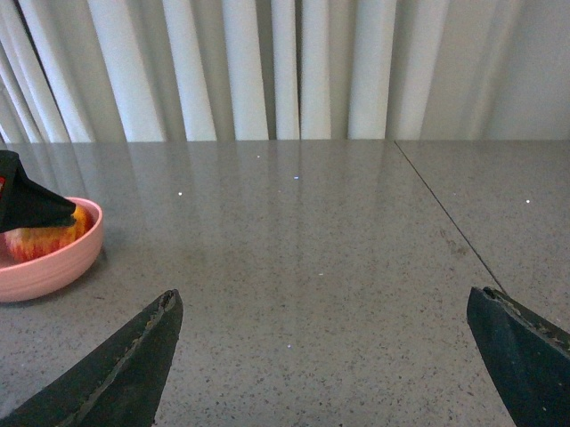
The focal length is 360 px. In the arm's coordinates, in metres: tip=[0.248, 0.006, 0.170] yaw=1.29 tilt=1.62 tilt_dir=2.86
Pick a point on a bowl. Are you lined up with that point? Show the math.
Bowl: at (44, 271)
Spot straight below the gripper: below the image
Offset right in the image ≈ -0.205 m
Offset up in the image ≈ 0.152 m
Image right, in the arm's axes = (cos(yaw), sin(yaw)) = (cos(1.29), sin(1.29)) = (0.277, 0.961)
Image up, in the arm's axes = (-sin(yaw), cos(yaw)) = (-0.961, 0.277)
Move = offset right · image right + offset up · image up = -0.205 · (0.277, 0.961) + 0.152 · (-0.961, 0.277) = (-0.203, -0.155) m
Goal = tip + move = (0.248, 0.006) + (-0.203, -0.155) = (0.045, -0.149) m
Distance to move = √((-0.203)² + (-0.155)²) = 0.255 m
Lined up (within 0.02 m)? 0.255 ≥ 0.02, so no
